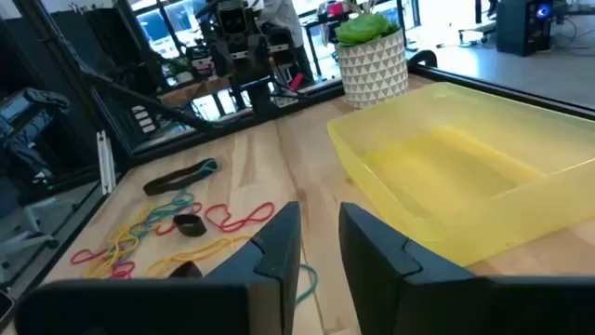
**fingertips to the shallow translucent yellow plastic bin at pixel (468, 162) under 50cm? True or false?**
True.

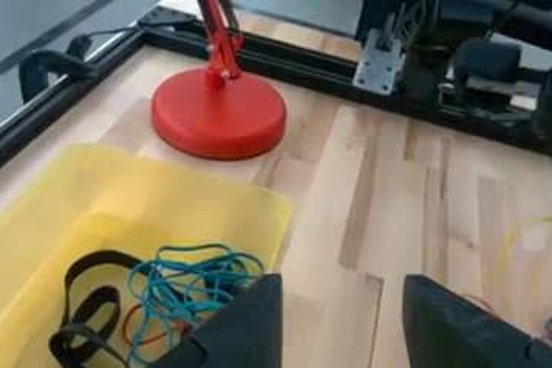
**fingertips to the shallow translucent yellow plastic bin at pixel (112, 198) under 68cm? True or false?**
True.

